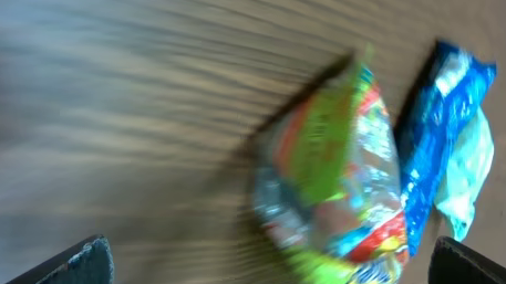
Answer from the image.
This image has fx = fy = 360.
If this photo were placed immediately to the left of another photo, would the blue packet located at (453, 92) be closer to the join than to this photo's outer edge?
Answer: yes
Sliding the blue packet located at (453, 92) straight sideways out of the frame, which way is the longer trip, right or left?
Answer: left
